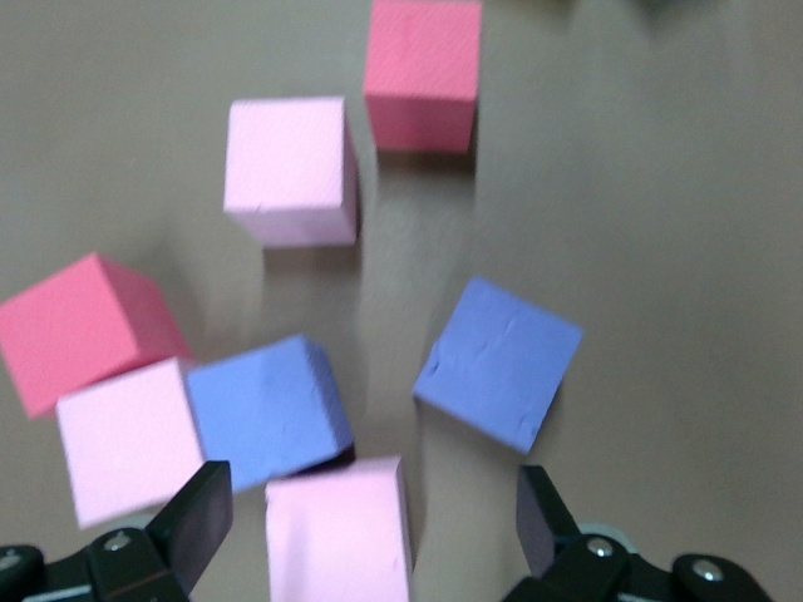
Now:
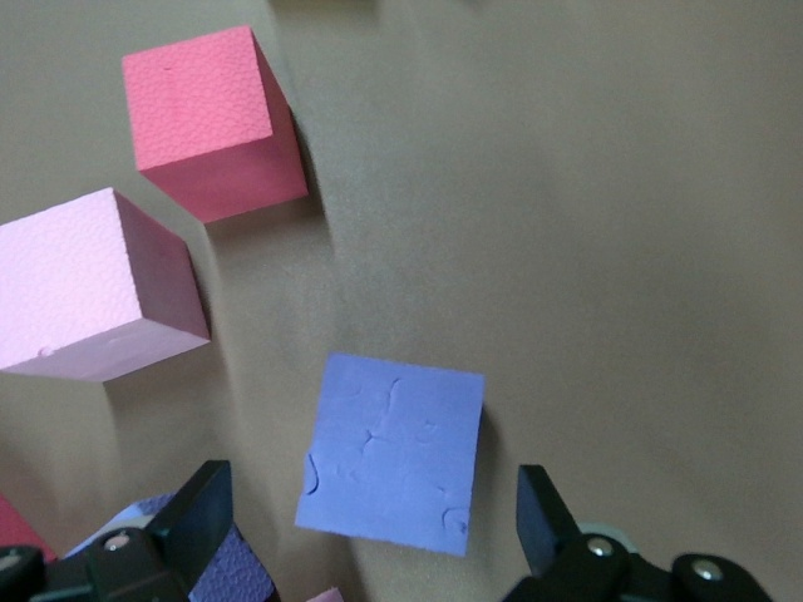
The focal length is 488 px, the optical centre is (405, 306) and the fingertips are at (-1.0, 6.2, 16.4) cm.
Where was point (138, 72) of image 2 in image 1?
[383, 15]
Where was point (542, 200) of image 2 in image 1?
[655, 218]
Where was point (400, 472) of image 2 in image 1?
[500, 379]
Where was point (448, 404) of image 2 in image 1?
[551, 342]
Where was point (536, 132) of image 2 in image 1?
[668, 162]
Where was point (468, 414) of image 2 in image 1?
[563, 355]
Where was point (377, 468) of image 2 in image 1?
[483, 371]
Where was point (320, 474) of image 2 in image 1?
[441, 361]
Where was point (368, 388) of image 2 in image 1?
[495, 311]
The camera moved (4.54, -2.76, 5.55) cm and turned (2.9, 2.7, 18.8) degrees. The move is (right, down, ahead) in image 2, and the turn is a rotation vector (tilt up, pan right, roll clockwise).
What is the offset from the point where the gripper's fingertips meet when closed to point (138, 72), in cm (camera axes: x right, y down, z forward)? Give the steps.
Match in image 1: (383, 15)
Lens distortion: small
Without the rotation = (383, 15) rotated by (-2.9, -2.7, -18.8) degrees = (274, 71)
Disparity in x = 274 - 138 = 136 px
Pixels from centre = 274 - 405 = -131 px
Depth = (focal length · move right - pixels from centre · move ahead) / disparity = (488 · 4.54 - (-131) · 5.55) / 136 = (2215.52 - (-727.05)) / 136 = 2942.57 / 136 = 21.6 cm
Right of the camera ≈ -11.9 cm
Down from the camera ≈ -10.6 cm
Offset = (right, down, depth) - fingertips = (-11.9, -10.6, 21.6) - (-1.0, 6.2, 16.4) = (-10.9, -16.8, 5.2) cm
If I closed now, would that point be between the fingertips? no
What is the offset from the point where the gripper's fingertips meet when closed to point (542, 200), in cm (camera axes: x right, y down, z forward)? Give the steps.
Match in image 1: (655, 218)
Lens distortion: small
Without the rotation = (655, 218) rotated by (-2.9, -2.7, -18.8) degrees = (588, 175)
Disparity in x = 588 - 542 = 46 px
Pixels from centre = 588 - 405 = 183 px
Depth = (focal length · move right - pixels from centre · move ahead) / disparity = (488 · 4.54 - 183 · 5.55) / 46 = (2215.52 - 1015.65) / 46 = 1199.87 / 46 = 26.1 cm
Right of the camera = (x - centre x) · depth / focal length = (542 - 405) · 26.1 / 488 = 7.3 cm
Down from the camera = (y - centre y) · depth / focal length = (200 - 306) · 26.1 / 488 = -5.7 cm
Offset = (right, down, depth) - fingertips = (7.3, -5.7, 26.1) - (-1.0, 6.2, 16.4) = (8.3, -11.9, 9.7) cm
If I closed now, would that point be between the fingertips? no
